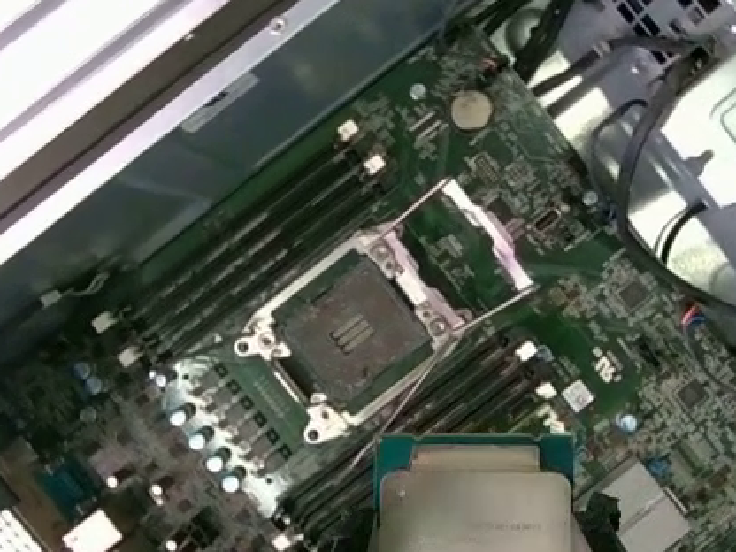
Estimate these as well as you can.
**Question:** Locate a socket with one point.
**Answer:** (340, 331)

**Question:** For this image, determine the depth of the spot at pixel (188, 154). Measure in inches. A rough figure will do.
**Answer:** 11

